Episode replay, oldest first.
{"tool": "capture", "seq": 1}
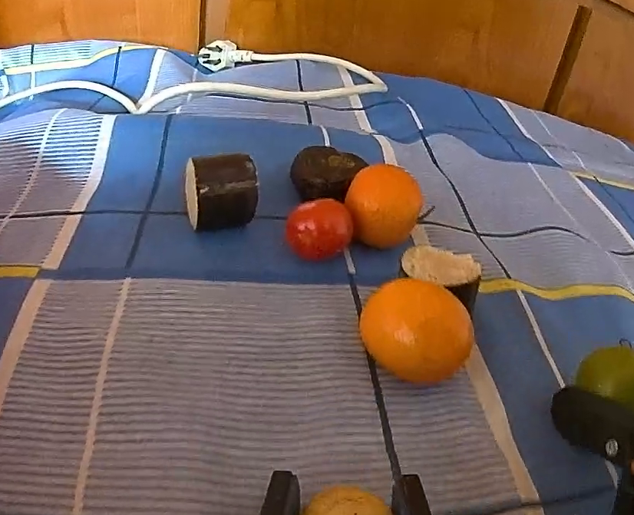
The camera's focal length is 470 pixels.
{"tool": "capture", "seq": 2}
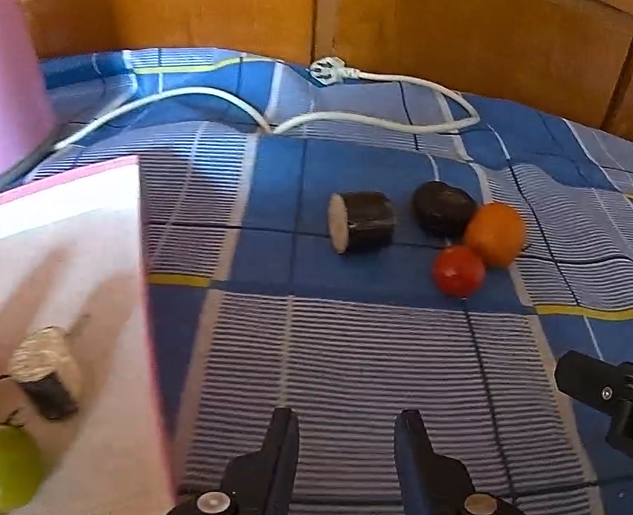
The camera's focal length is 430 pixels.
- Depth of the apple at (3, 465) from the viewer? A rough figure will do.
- The distance between the camera and the apple at (3, 465) comes out to 11 cm.
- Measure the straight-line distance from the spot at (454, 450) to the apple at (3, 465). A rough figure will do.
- The real-world distance between the spot at (454, 450) and the apple at (3, 465) is approximately 17 cm.
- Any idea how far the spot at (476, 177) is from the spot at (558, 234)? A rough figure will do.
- The segment joining the spot at (476, 177) and the spot at (558, 234) has a length of 7 cm.
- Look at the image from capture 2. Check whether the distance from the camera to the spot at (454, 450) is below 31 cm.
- Yes.
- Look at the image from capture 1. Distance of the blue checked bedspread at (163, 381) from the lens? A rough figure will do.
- The range from the camera to the blue checked bedspread at (163, 381) is 14 cm.
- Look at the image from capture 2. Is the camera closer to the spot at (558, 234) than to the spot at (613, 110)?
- Yes.
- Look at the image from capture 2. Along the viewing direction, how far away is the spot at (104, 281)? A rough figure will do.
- From the look of it, the spot at (104, 281) is 21 cm from the camera.
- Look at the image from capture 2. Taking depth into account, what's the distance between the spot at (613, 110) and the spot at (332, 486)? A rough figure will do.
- Between the spot at (613, 110) and the spot at (332, 486), the distance is 56 cm.
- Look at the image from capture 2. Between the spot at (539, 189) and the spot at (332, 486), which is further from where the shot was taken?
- Depth comparison of the spot at (332, 486) and the spot at (539, 189): the farther is the spot at (539, 189).
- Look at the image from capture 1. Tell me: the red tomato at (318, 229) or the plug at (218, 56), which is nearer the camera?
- Comparing the red tomato at (318, 229) and the plug at (218, 56), the smaller distance from the camera belongs to the red tomato.
